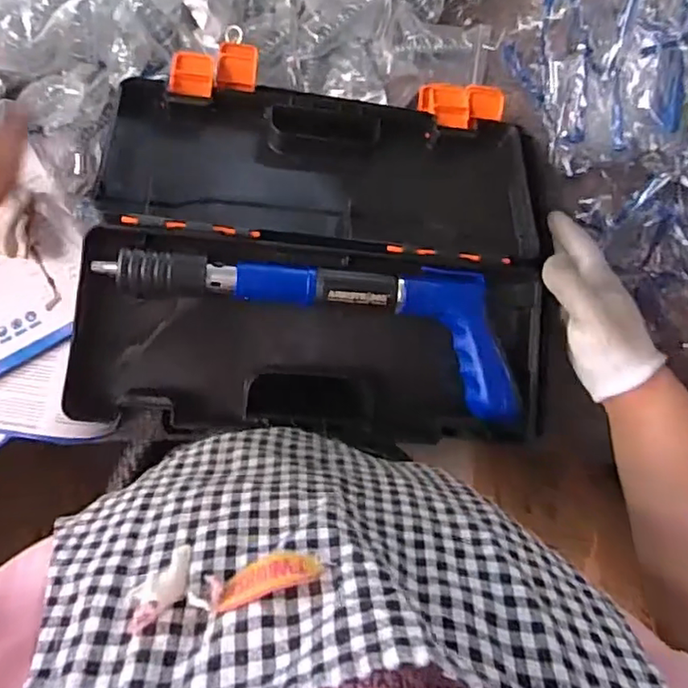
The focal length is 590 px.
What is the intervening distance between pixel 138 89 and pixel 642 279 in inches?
20.53

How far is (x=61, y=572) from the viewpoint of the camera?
0.27m

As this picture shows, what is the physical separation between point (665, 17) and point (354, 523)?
53.5 cm

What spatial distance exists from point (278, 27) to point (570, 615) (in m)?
0.53

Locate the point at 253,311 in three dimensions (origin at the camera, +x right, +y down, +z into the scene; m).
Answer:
(-0.071, -0.028, 0.453)

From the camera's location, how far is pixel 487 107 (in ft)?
1.75

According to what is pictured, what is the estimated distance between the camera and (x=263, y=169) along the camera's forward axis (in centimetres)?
45.1

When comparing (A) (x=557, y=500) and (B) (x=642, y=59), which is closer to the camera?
(B) (x=642, y=59)

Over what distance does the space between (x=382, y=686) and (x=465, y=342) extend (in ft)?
0.92

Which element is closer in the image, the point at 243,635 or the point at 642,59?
the point at 243,635

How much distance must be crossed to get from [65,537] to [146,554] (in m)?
0.05

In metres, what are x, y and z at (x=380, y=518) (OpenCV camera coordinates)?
(0.016, 0.081, 0.307)

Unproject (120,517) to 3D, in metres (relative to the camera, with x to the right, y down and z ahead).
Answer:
(-0.109, 0.081, 0.296)

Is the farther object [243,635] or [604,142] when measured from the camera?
[604,142]

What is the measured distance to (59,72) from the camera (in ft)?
1.67

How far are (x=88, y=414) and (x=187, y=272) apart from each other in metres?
0.12

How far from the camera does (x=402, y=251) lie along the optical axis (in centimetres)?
44.2

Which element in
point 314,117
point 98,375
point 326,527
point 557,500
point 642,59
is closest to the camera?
point 326,527

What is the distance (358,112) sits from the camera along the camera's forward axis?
488mm

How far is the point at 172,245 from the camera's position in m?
0.40

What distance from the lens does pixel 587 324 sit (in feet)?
1.40

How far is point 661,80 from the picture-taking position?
0.54m

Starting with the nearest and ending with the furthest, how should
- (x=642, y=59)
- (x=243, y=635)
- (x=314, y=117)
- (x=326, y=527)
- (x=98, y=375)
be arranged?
(x=243, y=635)
(x=326, y=527)
(x=98, y=375)
(x=314, y=117)
(x=642, y=59)
